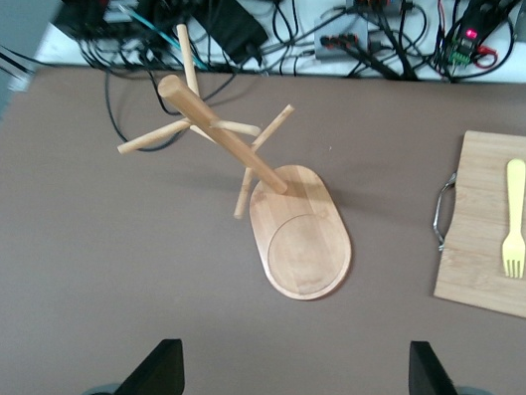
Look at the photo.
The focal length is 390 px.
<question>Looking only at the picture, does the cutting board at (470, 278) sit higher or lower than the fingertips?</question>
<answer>higher</answer>
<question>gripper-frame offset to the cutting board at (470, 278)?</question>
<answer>8.0 inches to the right; 1.8 inches down; 12.9 inches forward</answer>
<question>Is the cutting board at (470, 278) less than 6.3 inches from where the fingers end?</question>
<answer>no</answer>
